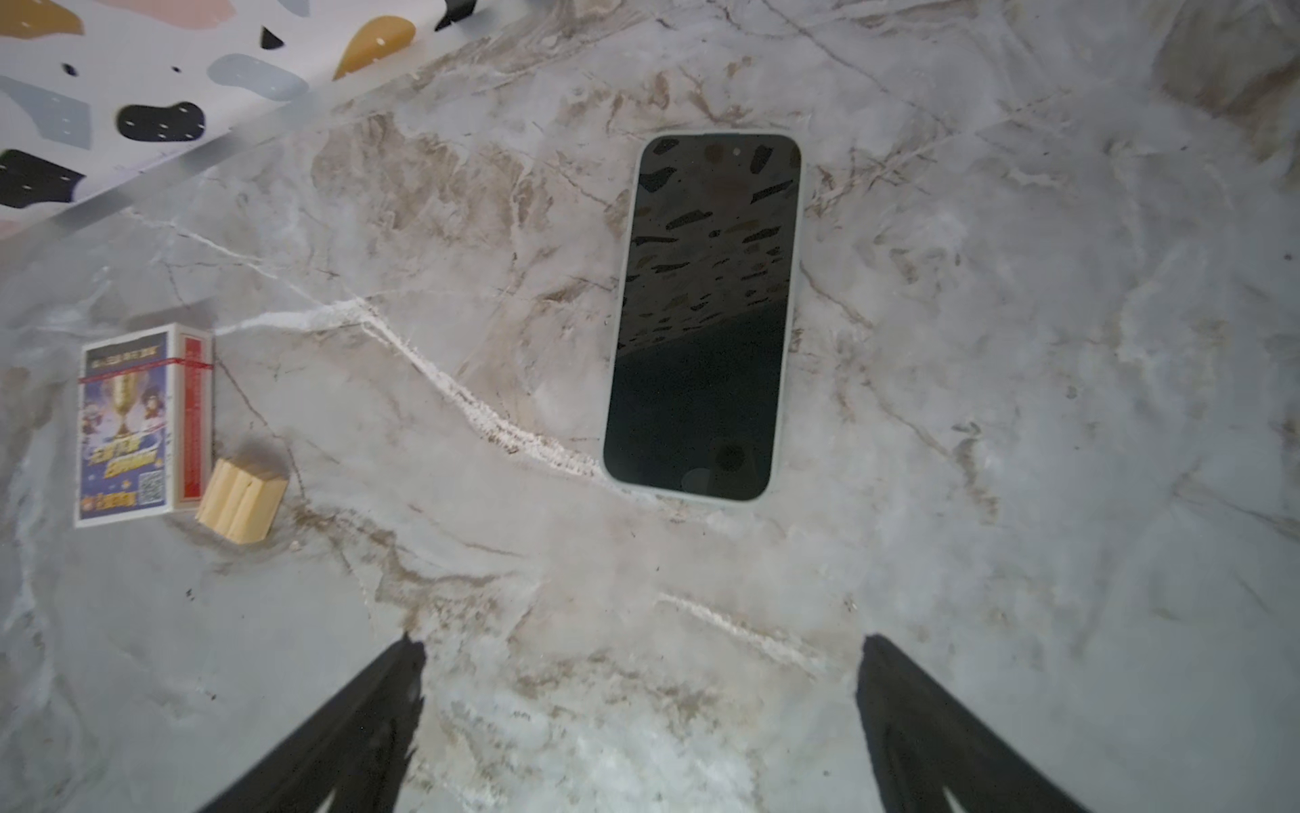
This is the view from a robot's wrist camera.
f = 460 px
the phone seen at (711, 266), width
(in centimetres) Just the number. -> 7.2
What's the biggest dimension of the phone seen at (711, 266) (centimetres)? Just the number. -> 14.8
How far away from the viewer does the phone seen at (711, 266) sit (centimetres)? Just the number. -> 19.6
